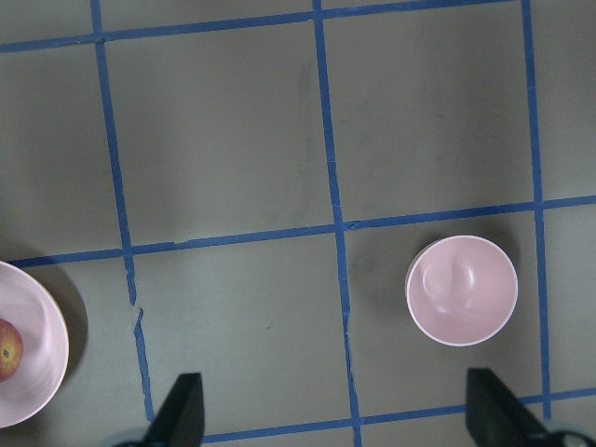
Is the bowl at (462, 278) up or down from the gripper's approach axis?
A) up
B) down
B) down
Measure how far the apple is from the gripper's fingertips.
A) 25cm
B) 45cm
B) 45cm
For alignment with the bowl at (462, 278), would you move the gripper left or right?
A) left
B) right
B) right
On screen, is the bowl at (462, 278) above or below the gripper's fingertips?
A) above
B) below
A) above
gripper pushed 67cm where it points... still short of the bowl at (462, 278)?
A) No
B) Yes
A) No
